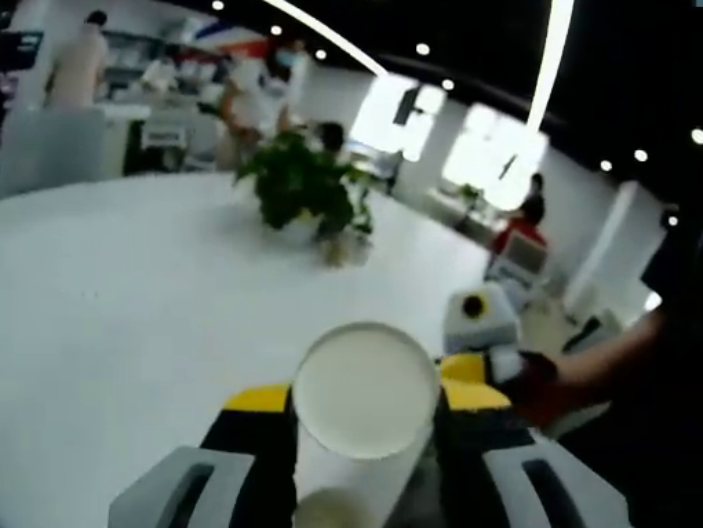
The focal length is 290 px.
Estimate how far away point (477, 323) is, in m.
0.259
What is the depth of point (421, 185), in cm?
515.1
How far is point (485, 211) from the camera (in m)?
3.160
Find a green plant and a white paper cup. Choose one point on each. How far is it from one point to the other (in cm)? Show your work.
Green plant: at (298, 181), depth ~ 68.0 cm
White paper cup: at (365, 388), depth ~ 9.3 cm
Difference in the image plane ~ 27.1 cm
Depth difference = 68.0 - 9.3 = 58.7 cm
Straight-line distance = sqrt(difference in the image plane**2 + depth difference**2) = sqrt(27.1**2 + 58.7**2) = 64.7 cm
